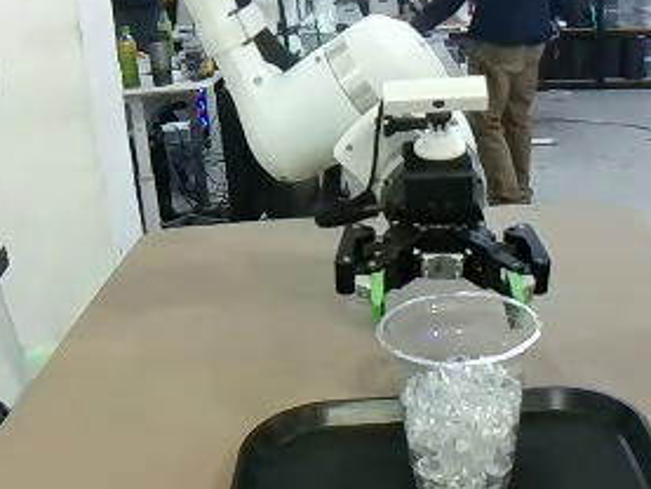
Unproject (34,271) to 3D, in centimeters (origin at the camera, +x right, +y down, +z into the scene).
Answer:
(-70.8, 6.2, 200.1)

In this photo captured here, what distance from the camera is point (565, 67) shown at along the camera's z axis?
5.837 metres

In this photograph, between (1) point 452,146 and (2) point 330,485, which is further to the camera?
(1) point 452,146

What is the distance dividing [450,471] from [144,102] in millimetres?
2621

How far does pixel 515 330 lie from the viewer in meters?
0.461

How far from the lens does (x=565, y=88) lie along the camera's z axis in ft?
19.592

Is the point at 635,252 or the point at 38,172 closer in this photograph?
the point at 635,252

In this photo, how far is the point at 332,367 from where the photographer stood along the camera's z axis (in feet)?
2.119

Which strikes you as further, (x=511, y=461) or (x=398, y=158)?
(x=398, y=158)

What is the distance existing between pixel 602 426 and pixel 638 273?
283 mm

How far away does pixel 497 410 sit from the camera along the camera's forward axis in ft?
1.465

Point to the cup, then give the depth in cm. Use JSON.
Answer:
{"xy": [459, 400], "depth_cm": 44.3}

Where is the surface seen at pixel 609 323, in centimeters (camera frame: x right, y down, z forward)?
(23.0, 6.3, 66.7)

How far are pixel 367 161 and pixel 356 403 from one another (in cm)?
20.5

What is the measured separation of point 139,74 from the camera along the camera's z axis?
2929mm

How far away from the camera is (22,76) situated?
1837 millimetres

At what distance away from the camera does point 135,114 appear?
2913 millimetres

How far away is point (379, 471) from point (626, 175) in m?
3.925
